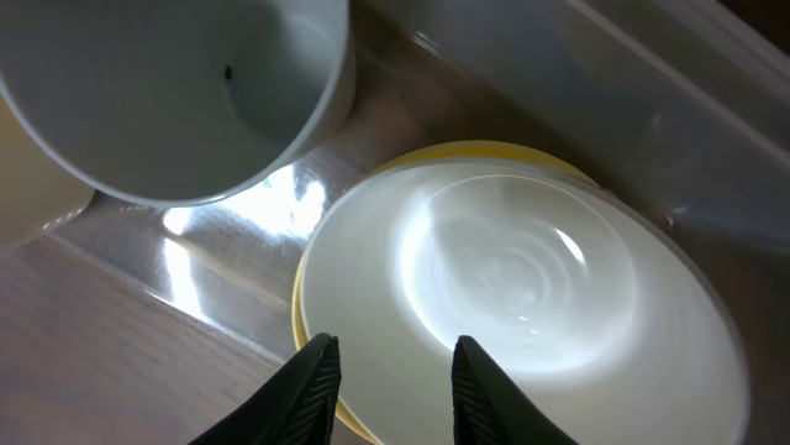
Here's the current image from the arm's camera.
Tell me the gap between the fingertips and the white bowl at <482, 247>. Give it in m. 0.089 metres
